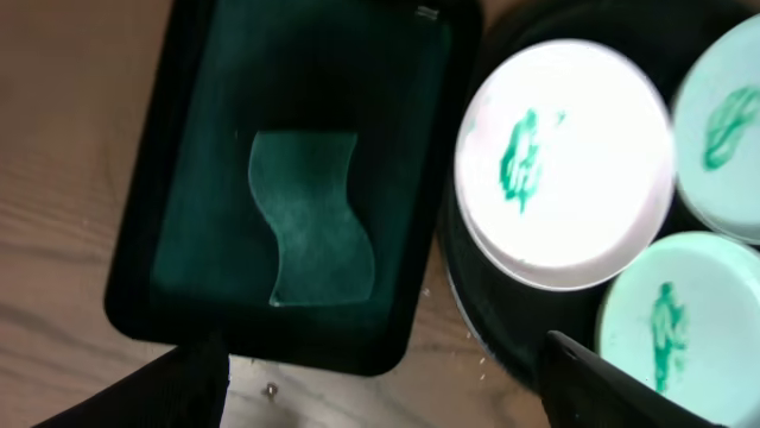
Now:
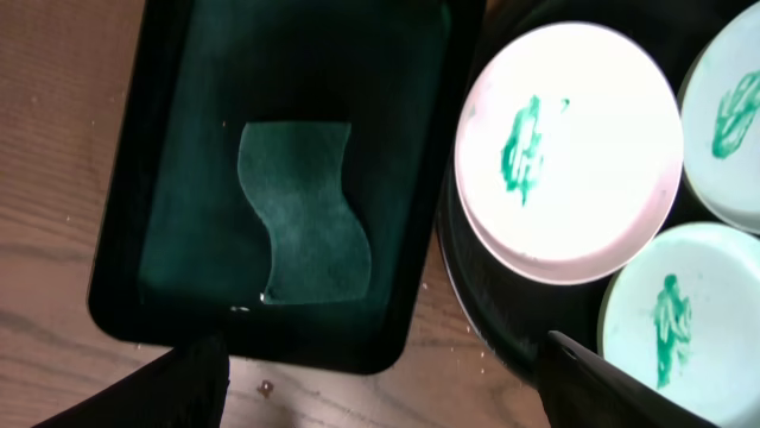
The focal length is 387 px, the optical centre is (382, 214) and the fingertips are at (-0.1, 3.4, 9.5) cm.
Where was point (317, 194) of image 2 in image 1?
[324, 201]
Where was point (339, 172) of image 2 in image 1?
[344, 181]
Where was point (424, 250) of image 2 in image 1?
[425, 256]
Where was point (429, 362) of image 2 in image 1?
[430, 366]
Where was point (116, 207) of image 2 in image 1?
[134, 210]
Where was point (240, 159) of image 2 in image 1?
[251, 167]
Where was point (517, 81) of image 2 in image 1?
[515, 95]
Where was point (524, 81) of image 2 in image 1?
[521, 95]
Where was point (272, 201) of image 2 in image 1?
[280, 207]
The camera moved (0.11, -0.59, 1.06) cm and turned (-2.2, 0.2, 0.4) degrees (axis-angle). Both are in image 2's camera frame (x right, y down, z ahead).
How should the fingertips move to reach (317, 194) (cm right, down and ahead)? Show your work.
Same point in image 1: (324, 201)
Lens distortion: small
Without the rotation = (324, 201) rotated by (2.2, -0.2, -0.4) degrees = (322, 186)
Shift in y = 186 - 194 = -8 px, too small to triangulate
Estimated depth ~ 24.7 cm
Right of the camera = (x - centre x) * depth / focal length = (317 - 382) * 24.7 / 387 = -4.1 cm
Down from the camera = (y - centre y) * depth / focal length = (194 - 214) * 24.7 / 387 = -1.3 cm
Offset = (right, down, depth) - fingertips = (-4.1, -1.3, 24.7) - (-0.1, 3.4, 9.5) = (-4.0, -4.7, 15.2) cm
Between the fingers? no
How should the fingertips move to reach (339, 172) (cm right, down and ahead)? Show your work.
Same point in image 1: (344, 181)
Lens distortion: small
Without the rotation = (344, 181) rotated by (2.2, -0.2, -0.4) degrees = (342, 166)
Shift in y = 166 - 172 = -6 px, too small to triangulate
Estimated depth ~ 24.6 cm
Right of the camera = (x - centre x) * depth / focal length = (339 - 382) * 24.6 / 387 = -2.7 cm
Down from the camera = (y - centre y) * depth / focal length = (172 - 214) * 24.6 / 387 = -2.7 cm
Offset = (right, down, depth) - fingertips = (-2.7, -2.7, 24.6) - (-0.1, 3.4, 9.5) = (-2.6, -6.1, 15.1) cm
Between the fingers? no
